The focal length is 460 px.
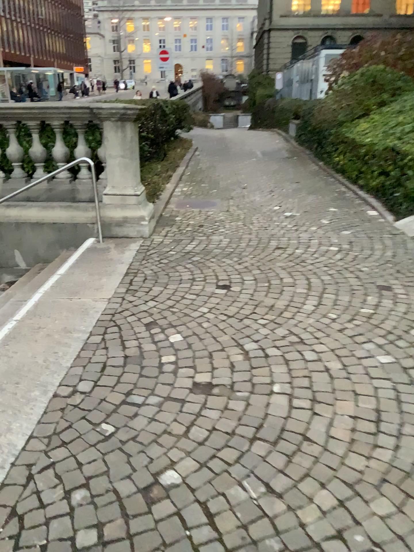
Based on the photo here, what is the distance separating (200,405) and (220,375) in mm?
296

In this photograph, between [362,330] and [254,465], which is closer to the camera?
[254,465]

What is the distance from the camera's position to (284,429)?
2189 millimetres

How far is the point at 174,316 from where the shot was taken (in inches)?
133

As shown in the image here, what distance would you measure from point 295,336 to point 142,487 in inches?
60.0

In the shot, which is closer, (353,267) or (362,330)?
(362,330)

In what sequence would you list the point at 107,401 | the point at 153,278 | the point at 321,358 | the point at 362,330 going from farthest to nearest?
the point at 153,278 > the point at 362,330 > the point at 321,358 > the point at 107,401

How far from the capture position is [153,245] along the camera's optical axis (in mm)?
4902

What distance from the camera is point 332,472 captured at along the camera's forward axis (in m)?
1.92

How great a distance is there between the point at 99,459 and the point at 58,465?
0.18 meters

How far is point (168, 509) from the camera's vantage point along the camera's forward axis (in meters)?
1.78

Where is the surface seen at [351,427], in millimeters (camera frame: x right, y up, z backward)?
(698, -754, -2189)

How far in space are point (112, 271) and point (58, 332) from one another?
3.81 ft

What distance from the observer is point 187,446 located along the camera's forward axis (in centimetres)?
211

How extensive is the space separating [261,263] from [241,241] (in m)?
0.65

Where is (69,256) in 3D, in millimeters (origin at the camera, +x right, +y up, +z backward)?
(-1407, 137, -4676)

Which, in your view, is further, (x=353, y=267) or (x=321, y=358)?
(x=353, y=267)

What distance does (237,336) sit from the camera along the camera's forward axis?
3086 millimetres

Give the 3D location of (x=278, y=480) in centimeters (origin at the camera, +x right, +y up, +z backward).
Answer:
(30, -87, -189)

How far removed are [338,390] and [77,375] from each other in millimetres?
1482

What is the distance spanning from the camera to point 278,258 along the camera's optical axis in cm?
452

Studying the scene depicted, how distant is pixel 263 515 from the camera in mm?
1736

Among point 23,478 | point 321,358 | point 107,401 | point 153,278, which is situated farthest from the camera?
point 153,278
